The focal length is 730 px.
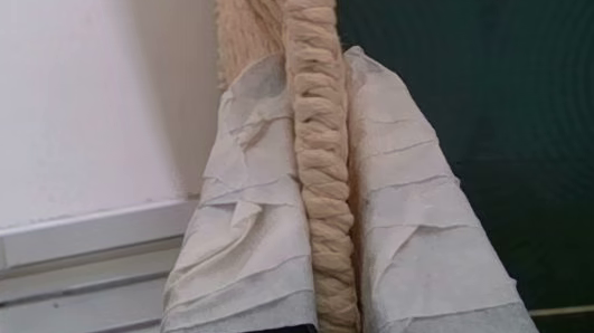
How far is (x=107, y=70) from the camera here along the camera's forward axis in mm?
233

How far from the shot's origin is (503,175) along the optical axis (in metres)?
0.206

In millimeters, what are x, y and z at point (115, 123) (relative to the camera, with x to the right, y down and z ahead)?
(-59, -14, 232)

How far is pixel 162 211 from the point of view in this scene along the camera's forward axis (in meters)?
0.232

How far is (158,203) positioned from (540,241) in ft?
0.375

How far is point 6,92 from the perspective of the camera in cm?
22.7

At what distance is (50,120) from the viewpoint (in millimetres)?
228

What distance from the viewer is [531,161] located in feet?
0.677

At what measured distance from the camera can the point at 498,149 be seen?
205 mm

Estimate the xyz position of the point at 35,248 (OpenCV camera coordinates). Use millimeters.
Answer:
(-82, 26, 226)

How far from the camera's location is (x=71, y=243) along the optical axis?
0.227 m

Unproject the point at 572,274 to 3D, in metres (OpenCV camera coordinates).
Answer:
(0.076, 0.030, 0.213)

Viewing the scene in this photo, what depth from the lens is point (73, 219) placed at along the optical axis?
227 mm

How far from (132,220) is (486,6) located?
124mm
